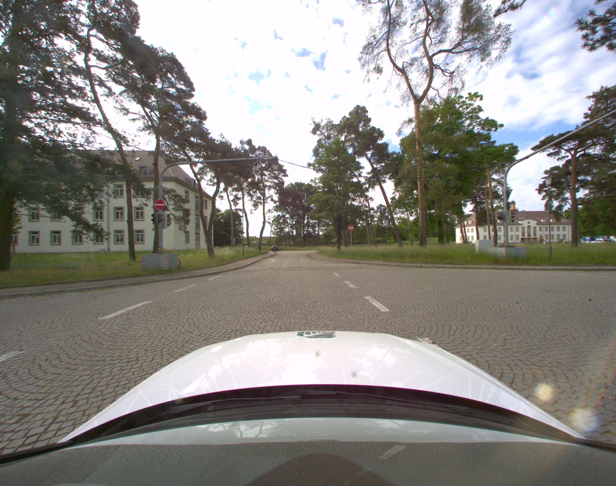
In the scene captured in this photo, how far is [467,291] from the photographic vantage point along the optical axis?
707cm

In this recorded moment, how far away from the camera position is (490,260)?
49.2 ft

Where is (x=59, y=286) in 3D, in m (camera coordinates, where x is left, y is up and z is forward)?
(10.16, -1.74, 9.82)

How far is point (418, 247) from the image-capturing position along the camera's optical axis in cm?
1898

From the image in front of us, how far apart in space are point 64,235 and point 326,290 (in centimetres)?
4682

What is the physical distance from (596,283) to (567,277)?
1495mm

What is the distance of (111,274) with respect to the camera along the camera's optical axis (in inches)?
472

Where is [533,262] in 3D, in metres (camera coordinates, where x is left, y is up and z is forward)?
(-13.83, -1.19, 14.03)

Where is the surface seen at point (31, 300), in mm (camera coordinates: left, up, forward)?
(8555, -1755, 7460)

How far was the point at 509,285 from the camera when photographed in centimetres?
775

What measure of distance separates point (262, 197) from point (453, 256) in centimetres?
3322

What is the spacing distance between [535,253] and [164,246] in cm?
4315

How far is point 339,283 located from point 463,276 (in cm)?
587

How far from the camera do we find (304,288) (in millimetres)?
8033

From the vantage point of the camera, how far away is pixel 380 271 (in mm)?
12574

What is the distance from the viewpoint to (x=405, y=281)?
9084 millimetres

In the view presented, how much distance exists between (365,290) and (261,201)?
4562 cm

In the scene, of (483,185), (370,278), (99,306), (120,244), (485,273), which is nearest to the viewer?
(99,306)

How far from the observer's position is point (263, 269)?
15.2m

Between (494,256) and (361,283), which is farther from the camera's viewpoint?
(494,256)

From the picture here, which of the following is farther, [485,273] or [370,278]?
[485,273]

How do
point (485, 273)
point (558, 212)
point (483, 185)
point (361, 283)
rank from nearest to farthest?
point (361, 283) < point (485, 273) < point (483, 185) < point (558, 212)

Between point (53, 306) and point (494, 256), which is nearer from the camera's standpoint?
point (53, 306)
